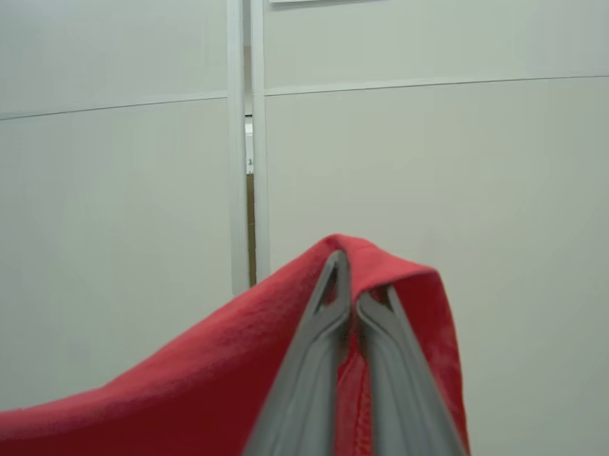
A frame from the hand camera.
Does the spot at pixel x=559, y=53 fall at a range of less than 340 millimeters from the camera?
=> Nope.
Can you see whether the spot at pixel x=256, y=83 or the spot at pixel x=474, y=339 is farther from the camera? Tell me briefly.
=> The spot at pixel x=256, y=83.
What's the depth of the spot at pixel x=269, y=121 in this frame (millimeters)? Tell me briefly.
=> Looks like 818 millimeters.
